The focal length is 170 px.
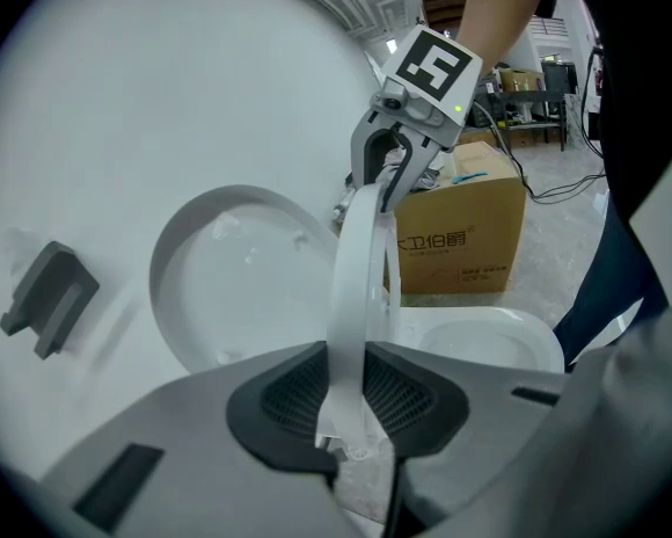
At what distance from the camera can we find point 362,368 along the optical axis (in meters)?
0.101

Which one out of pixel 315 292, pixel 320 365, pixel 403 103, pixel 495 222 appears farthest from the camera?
pixel 495 222

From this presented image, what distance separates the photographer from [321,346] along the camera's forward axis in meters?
0.105

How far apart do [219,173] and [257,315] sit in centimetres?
42.2

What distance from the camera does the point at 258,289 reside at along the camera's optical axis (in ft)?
0.927

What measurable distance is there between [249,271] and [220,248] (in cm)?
6.0

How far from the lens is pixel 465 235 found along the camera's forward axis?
61.7 cm

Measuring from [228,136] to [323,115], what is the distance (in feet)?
2.290

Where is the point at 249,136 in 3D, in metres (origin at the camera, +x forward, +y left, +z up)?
(0.471, 0.301, 0.448)

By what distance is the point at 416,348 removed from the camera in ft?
1.449

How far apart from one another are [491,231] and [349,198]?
630 millimetres

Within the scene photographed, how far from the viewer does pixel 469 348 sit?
483mm

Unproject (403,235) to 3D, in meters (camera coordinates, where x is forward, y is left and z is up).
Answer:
(0.741, -0.304, 0.147)

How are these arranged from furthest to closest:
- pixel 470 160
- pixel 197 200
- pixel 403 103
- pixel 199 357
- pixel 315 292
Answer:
pixel 470 160 > pixel 315 292 > pixel 197 200 > pixel 199 357 > pixel 403 103

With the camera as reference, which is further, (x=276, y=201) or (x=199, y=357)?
(x=276, y=201)

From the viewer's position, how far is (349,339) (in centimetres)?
10.3

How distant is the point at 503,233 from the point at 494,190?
204mm

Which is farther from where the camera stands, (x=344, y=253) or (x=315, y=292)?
(x=315, y=292)

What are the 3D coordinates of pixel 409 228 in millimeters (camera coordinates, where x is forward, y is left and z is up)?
(703, -317, 171)

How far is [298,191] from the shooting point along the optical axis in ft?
2.144

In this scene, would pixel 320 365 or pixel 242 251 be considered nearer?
pixel 320 365

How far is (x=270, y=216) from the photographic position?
32.7 centimetres

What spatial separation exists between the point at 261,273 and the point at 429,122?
1.054 feet
